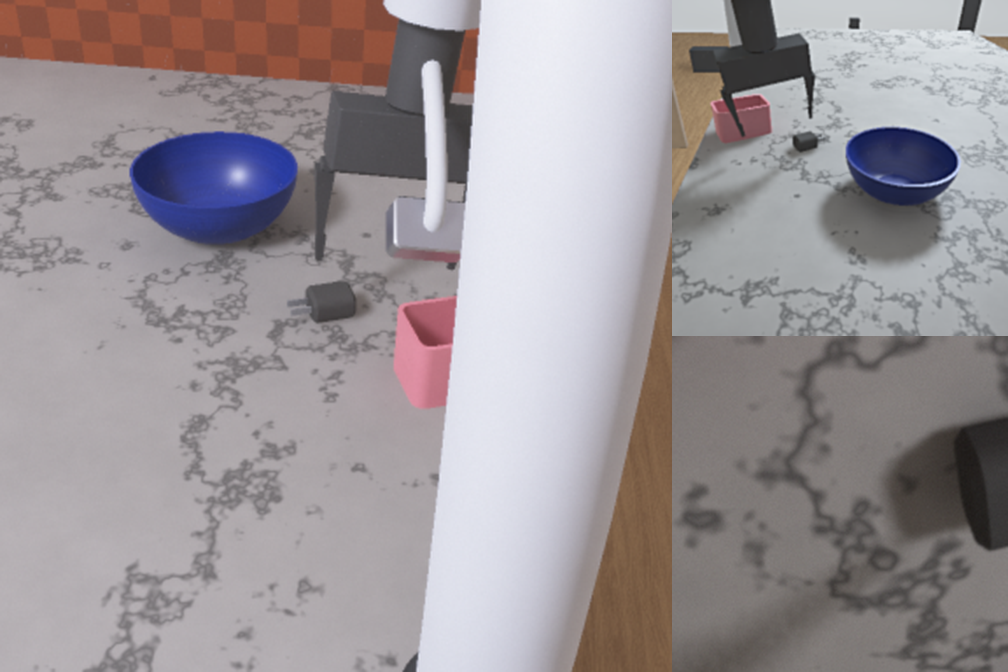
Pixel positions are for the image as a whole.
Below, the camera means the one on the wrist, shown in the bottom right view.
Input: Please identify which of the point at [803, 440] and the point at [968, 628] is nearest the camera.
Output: the point at [803, 440]
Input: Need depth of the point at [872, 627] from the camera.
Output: approx. 19.0 centimetres
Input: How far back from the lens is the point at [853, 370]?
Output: approx. 13.0 centimetres
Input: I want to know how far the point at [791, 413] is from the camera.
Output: approx. 13.6 centimetres
